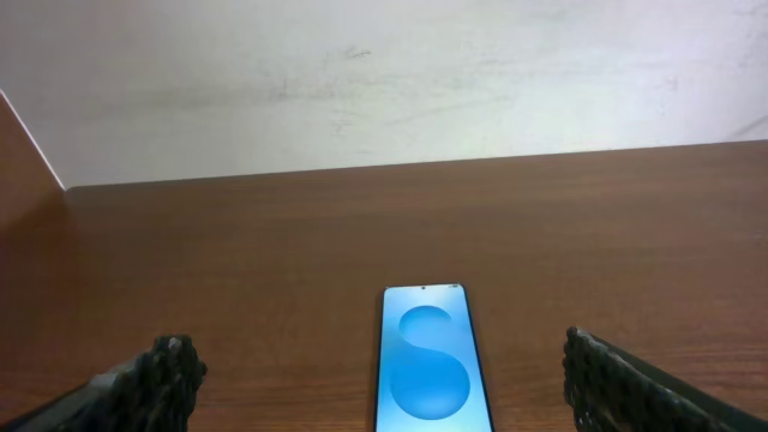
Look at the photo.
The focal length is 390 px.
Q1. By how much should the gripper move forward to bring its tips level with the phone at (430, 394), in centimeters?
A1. 11.5 centimeters

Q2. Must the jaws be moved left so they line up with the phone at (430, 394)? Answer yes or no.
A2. No

